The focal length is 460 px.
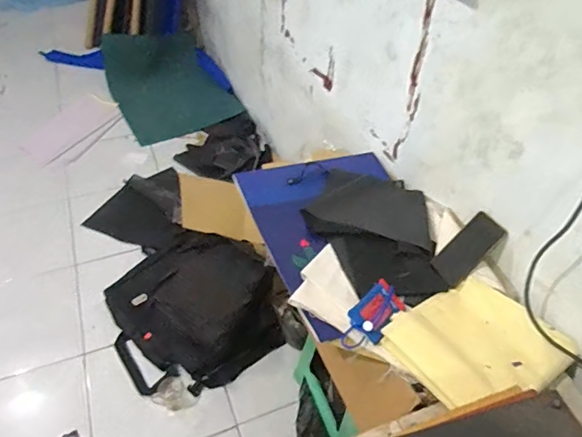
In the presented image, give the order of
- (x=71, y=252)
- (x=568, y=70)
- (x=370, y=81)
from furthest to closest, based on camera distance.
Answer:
(x=71, y=252)
(x=370, y=81)
(x=568, y=70)

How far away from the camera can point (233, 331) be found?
1.55 metres

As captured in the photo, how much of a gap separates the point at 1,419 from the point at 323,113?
1354 millimetres

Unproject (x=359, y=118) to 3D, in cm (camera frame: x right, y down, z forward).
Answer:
(20.5, -29.9, 138.2)

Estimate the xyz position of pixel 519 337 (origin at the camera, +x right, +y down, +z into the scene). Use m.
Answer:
(0.427, 0.222, 0.866)

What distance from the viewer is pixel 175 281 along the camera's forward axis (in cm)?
162.6

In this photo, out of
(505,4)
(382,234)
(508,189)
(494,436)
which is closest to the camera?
(494,436)

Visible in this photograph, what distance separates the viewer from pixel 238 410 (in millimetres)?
1401

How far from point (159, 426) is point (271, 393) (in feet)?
1.12

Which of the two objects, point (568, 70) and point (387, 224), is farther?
point (387, 224)

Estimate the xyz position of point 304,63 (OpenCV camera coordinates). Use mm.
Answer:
(47, -556, 1662)

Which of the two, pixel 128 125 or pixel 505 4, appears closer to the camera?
pixel 505 4

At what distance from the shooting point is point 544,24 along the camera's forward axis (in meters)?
0.75

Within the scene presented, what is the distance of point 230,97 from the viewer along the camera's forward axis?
2.58m

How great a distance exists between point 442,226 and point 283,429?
760mm

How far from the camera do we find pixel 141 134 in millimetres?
2436

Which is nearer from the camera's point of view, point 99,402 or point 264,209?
point 264,209

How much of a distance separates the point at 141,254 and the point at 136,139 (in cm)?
85.0

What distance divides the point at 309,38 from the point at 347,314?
108.1 centimetres

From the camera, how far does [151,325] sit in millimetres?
1558

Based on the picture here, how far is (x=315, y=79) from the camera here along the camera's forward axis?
62.54 inches

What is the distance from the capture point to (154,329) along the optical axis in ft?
5.10

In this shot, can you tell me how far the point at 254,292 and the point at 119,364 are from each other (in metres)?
0.49
